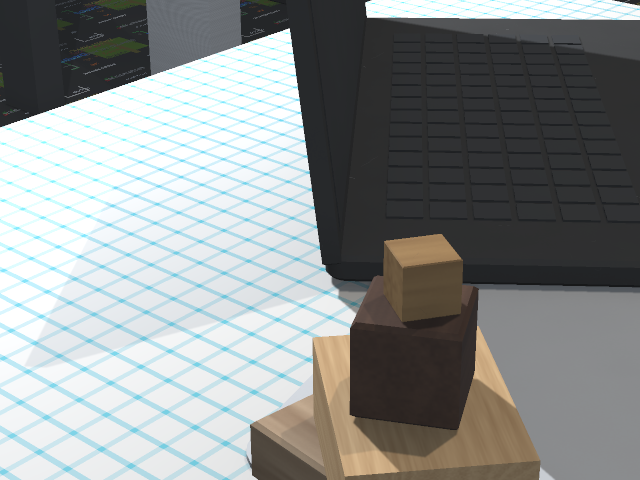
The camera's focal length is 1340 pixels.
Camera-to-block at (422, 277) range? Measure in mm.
353 millimetres.
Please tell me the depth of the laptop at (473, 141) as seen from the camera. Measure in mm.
656 millimetres.
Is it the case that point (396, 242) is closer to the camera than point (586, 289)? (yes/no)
Yes.
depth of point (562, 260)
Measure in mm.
543 millimetres.
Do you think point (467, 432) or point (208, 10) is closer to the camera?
Point (467, 432).
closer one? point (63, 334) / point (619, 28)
Point (63, 334).
